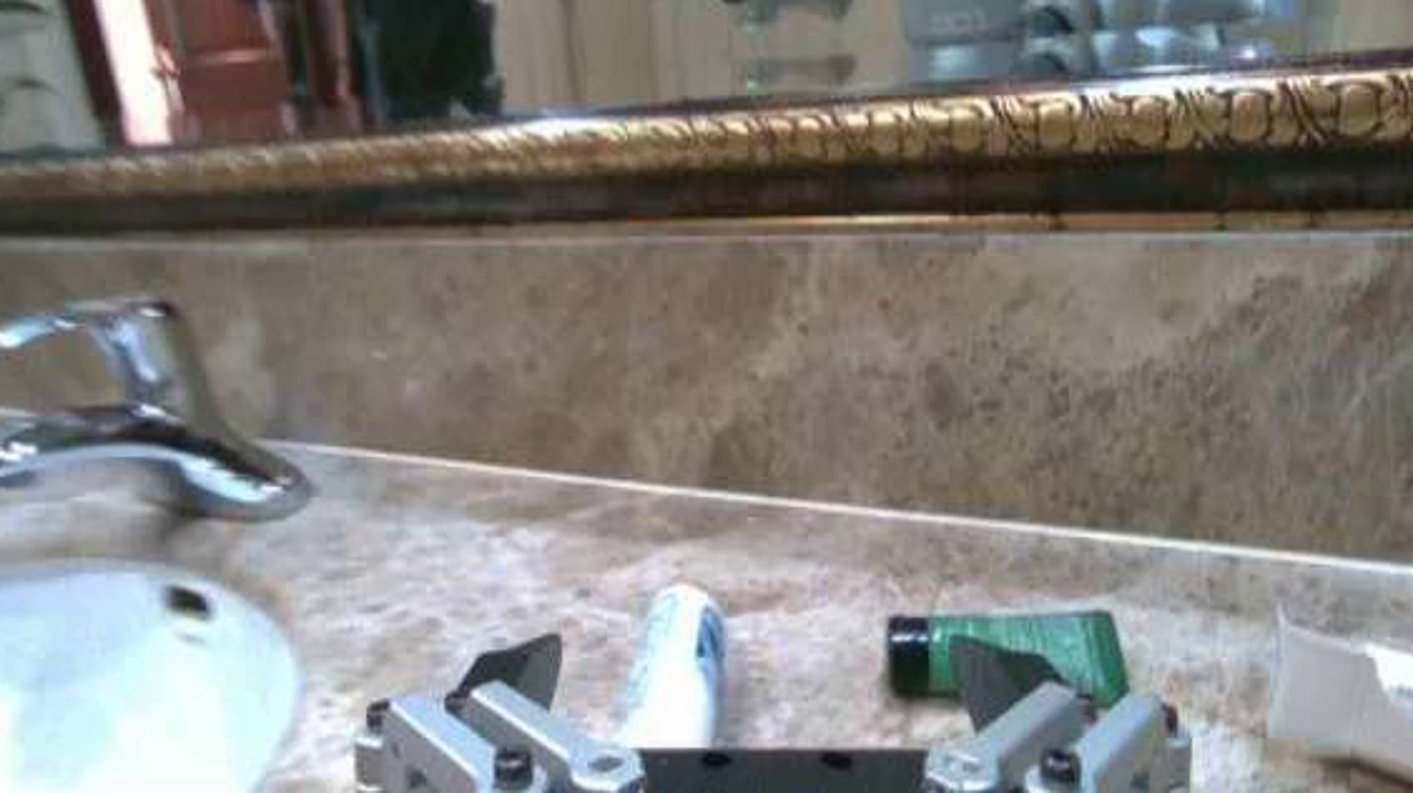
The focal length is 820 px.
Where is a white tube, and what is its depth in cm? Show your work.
Location: (678, 658)
Edge pixels: (637, 659), (725, 679)
Span in pixels = √((725 - 637)² + (679 - 659)²) = 90 px
Physical span ≈ 3.8 cm
Distance from the camera = focal length · physical span / span in pixels = 820 · 3.8 / 90 = 34.6 cm
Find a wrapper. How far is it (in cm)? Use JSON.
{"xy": [1391, 711], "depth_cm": 28.0}
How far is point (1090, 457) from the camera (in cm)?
42.6
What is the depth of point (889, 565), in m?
0.44
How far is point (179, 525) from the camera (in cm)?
56.7
